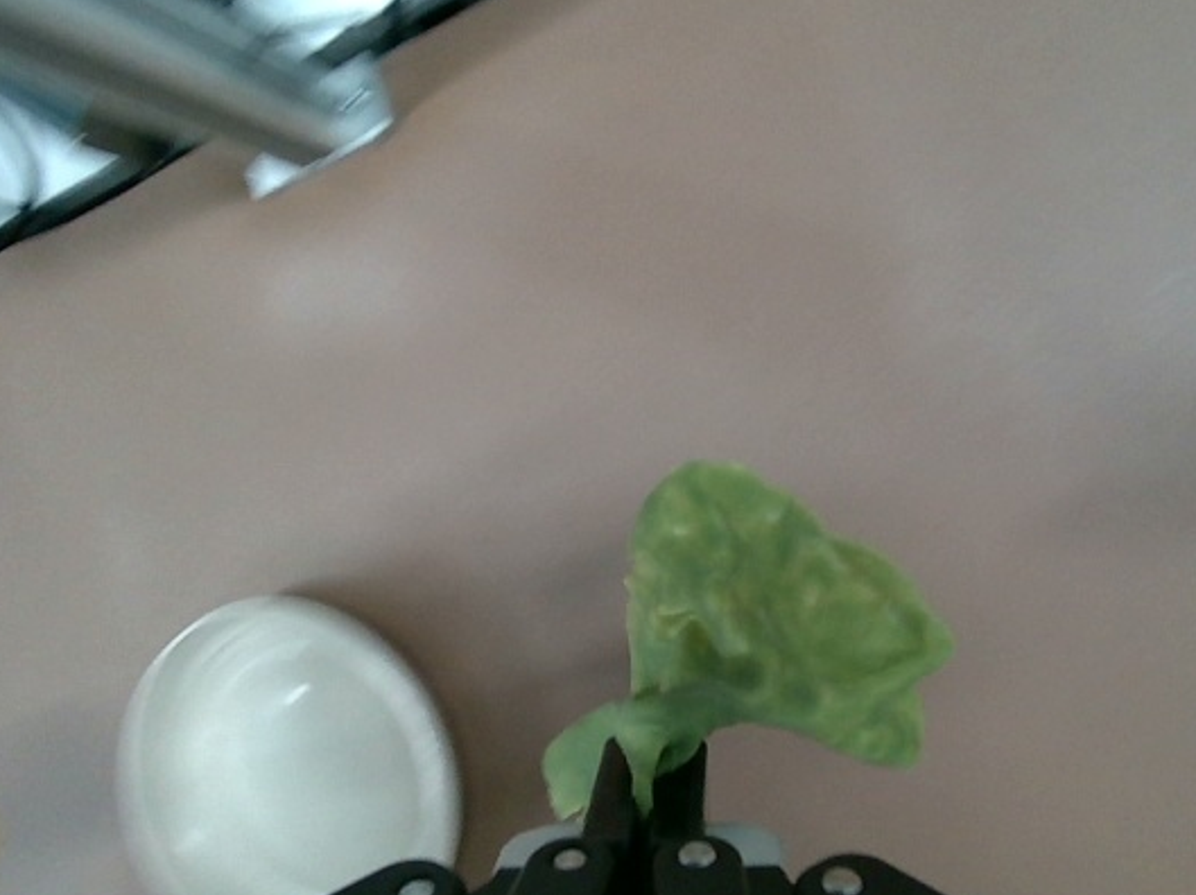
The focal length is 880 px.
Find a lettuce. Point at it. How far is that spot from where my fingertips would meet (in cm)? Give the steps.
Where the fingertips would meet: pixel (655, 780), depth ≈ 16.4 cm
Lettuce: pixel (769, 622), depth ≈ 16.5 cm
Forward = object depth − fingertip depth = 16.5 − 16.4 = 0.1 cm
Right of the fingertips ≈ 2.2 cm
Down from the fingertips ≈ -2.9 cm
Total distance = √(forward² + right² + down²) = √(0.1² + 2.2² + (-2.9)²) = 3.6 cm
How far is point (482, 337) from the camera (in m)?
0.439
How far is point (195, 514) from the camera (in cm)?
49.2
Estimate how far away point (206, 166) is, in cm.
47.5
